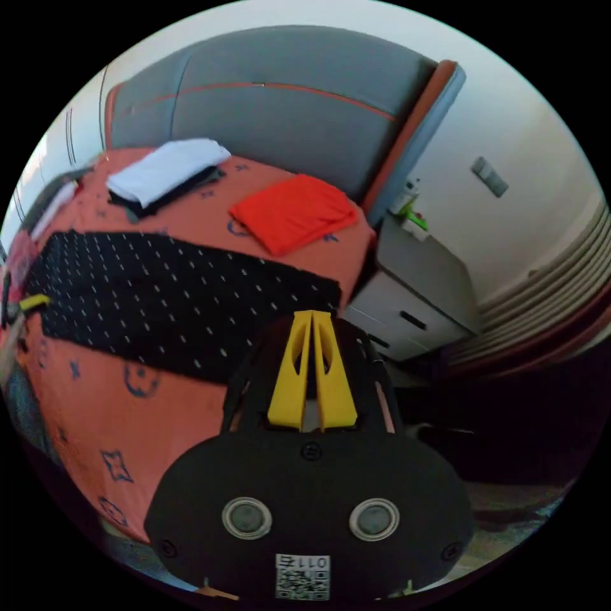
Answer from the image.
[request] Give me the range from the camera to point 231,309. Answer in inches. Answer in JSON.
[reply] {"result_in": 10.6}
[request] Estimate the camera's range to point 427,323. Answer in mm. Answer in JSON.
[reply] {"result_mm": 595}
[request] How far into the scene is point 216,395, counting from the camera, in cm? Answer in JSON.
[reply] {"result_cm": 22.0}
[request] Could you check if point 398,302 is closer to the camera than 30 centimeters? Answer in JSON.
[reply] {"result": false}
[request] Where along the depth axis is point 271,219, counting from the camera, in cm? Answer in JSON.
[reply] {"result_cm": 35.3}
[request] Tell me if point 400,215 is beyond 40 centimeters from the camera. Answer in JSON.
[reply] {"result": true}
